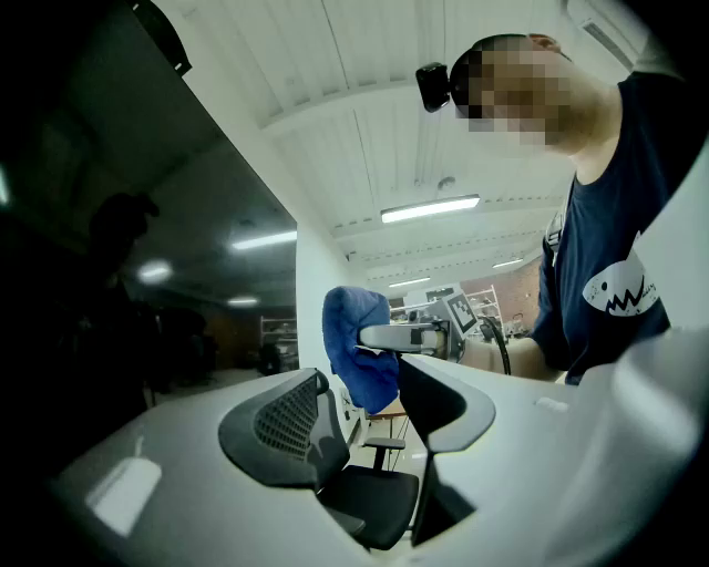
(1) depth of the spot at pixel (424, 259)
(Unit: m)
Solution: 4.00
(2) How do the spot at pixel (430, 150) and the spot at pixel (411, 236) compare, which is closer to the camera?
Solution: spot at pixel (430, 150)
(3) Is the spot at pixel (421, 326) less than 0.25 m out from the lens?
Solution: yes
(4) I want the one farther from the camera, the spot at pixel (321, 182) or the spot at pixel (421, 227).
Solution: spot at pixel (421, 227)
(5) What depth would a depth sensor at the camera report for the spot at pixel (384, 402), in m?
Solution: 0.16
